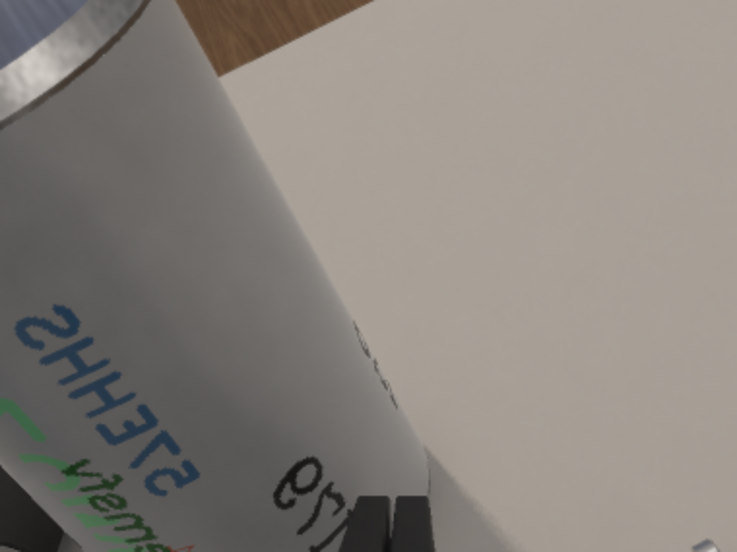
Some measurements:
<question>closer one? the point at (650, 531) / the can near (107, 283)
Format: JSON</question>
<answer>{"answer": "can near (107, 283)"}</answer>
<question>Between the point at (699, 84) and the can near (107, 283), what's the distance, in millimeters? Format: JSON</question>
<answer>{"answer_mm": 201}</answer>
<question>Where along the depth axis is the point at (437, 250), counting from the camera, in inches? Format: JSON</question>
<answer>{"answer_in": 10.9}</answer>
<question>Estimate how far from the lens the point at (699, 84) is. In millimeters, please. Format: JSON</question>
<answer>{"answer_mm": 287}</answer>
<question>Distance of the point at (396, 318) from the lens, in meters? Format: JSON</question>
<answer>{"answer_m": 0.262}</answer>
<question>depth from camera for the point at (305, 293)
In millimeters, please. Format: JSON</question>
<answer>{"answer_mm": 174}</answer>
